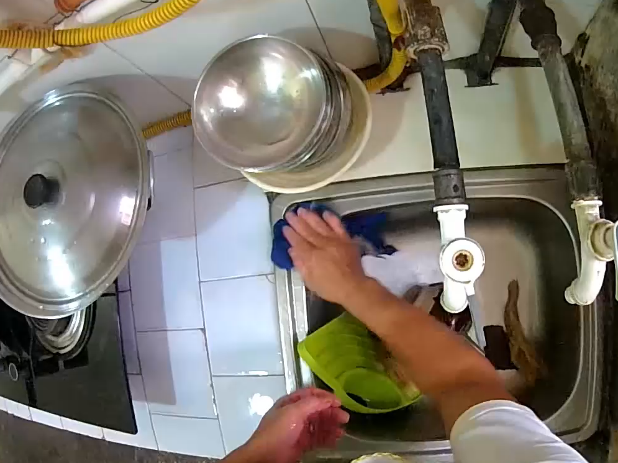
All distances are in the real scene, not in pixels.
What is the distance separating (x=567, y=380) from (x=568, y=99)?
494mm

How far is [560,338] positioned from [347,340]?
1.204ft

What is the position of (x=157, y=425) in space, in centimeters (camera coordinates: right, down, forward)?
(-28.7, 34.9, 59.9)

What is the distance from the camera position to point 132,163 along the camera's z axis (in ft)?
1.408

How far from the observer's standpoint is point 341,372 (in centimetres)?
51.1

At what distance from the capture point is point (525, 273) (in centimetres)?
58.1

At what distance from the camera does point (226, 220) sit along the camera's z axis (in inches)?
23.28

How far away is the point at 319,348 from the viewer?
514 mm

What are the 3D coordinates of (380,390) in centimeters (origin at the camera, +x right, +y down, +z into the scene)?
(10.8, 24.4, 54.5)

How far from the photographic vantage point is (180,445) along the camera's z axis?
58.1 centimetres

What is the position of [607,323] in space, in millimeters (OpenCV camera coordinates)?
(433, 124, 419)

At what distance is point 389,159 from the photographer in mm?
538

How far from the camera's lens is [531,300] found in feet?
1.879

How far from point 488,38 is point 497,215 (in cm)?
30.7

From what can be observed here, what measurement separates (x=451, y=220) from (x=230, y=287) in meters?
0.382

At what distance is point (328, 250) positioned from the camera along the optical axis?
20.06 inches
